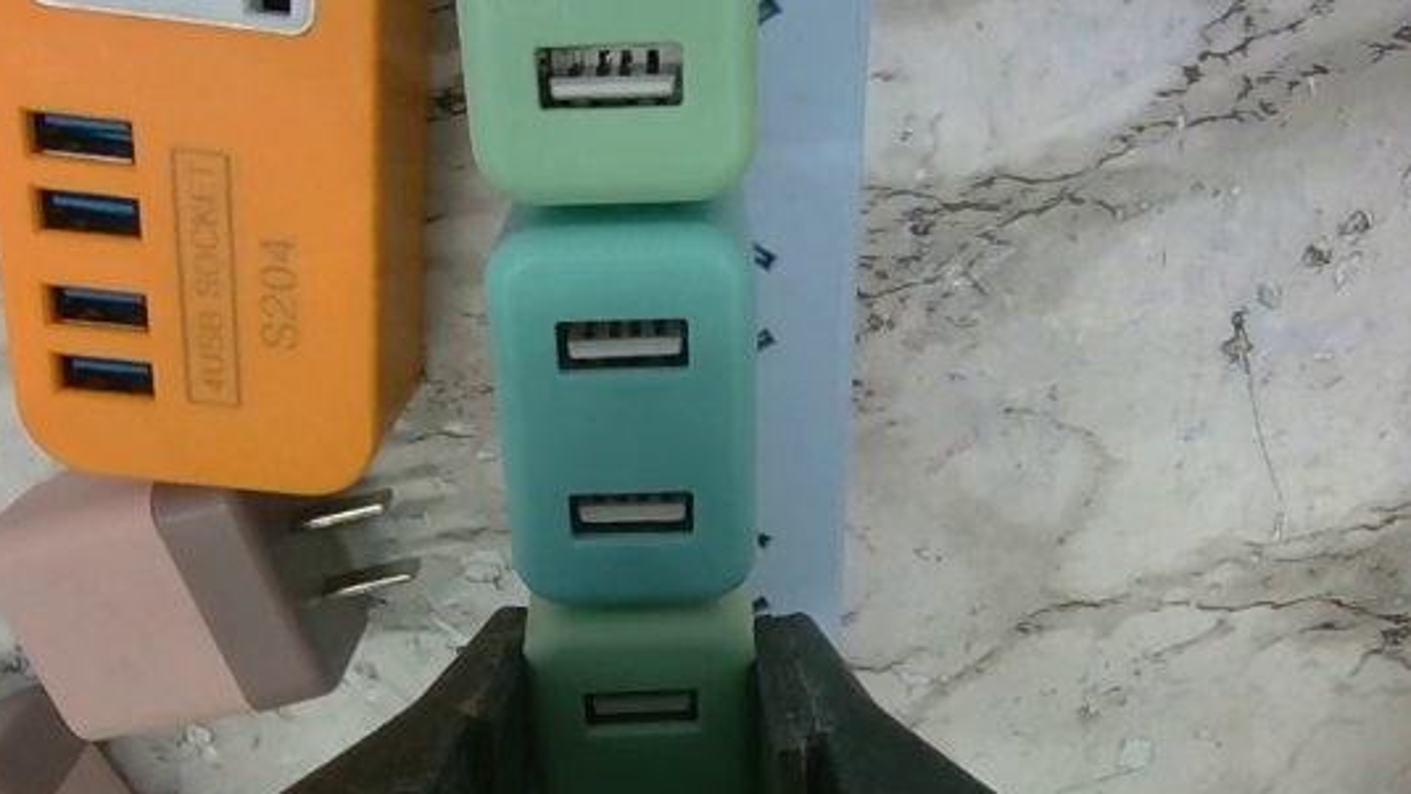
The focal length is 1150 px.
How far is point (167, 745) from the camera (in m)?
0.214
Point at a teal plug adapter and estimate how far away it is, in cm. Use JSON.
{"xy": [621, 286], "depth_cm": 10.3}
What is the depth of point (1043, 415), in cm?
19.1
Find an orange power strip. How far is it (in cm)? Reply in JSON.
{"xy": [201, 83], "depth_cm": 13.4}
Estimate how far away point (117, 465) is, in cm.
15.6
